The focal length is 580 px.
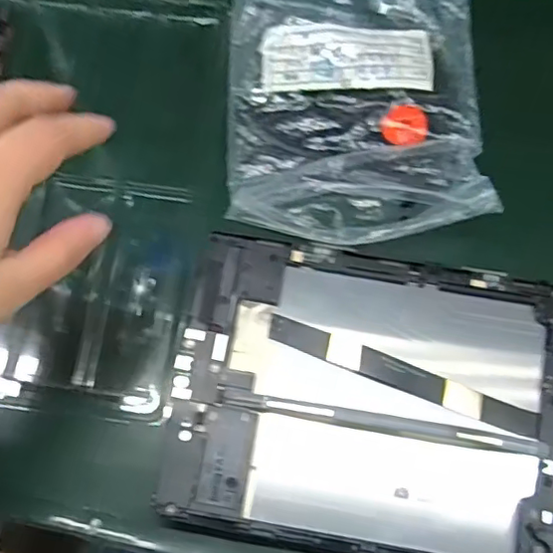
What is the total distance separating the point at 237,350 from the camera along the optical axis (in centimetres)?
29.1

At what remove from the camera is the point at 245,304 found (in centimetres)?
30.1

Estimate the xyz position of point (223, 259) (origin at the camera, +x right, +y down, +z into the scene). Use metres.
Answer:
(-0.028, -0.007, 0.309)

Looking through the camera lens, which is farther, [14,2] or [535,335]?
[14,2]

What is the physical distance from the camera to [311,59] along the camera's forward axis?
0.367 meters

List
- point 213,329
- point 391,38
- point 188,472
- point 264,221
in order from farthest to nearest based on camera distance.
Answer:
1. point 391,38
2. point 264,221
3. point 213,329
4. point 188,472

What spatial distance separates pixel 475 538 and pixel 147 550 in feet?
0.525

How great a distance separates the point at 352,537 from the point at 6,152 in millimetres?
214

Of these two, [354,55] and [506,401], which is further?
[354,55]

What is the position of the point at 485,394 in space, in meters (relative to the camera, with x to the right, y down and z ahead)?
(0.103, 0.060, 0.289)

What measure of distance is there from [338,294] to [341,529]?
11.8cm

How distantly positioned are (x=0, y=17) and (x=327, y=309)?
281 millimetres

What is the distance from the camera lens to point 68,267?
23.5 cm

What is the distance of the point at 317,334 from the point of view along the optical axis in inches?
11.67

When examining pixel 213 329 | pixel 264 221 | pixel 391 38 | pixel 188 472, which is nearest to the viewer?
pixel 188 472

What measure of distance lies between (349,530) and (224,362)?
0.101 m

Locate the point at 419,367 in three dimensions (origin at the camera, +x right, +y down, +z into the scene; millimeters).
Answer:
(71, 47, 292)

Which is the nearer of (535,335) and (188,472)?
(188,472)

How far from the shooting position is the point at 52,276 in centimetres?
22.9

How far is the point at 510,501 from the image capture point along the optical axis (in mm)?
272

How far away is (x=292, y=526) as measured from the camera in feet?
0.850

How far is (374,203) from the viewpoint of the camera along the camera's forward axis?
0.350m

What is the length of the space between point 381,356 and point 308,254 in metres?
0.065
